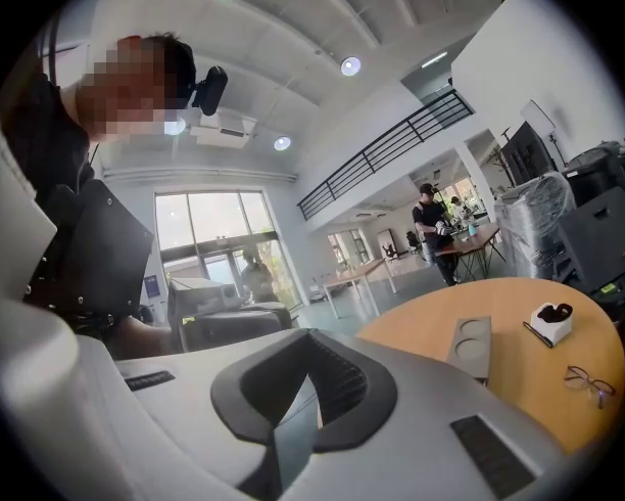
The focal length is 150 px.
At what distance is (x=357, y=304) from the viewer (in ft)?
11.884

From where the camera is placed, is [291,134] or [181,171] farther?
[291,134]

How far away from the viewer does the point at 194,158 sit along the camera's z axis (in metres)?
3.678

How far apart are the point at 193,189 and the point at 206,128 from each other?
1.997 meters

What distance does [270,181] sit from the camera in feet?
19.554

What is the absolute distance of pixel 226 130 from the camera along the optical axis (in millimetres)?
3027

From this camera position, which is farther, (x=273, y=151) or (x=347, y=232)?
(x=347, y=232)

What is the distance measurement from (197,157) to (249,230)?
2995mm

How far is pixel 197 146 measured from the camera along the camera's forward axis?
144.23 inches

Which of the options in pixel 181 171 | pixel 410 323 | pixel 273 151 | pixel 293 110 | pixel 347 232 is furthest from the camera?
pixel 347 232

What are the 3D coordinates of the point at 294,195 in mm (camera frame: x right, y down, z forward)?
(-800, -2454, 6658)

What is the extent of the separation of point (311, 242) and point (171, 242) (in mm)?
4971

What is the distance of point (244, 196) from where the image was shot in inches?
213.91

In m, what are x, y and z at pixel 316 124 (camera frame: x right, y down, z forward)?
(0.149, -5.011, 5.106)

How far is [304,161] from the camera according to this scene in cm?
594.3

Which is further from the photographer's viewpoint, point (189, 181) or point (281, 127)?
point (281, 127)

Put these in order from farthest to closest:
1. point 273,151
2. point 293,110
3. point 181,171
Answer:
point 273,151 > point 293,110 > point 181,171

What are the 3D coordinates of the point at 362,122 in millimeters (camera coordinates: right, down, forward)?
(1644, -4236, 4091)

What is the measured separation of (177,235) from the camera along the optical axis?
3.497 metres

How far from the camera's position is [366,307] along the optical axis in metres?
3.202

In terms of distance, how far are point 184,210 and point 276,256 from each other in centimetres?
342.8

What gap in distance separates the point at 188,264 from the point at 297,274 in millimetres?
3515

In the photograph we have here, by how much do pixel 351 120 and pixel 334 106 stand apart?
995 mm
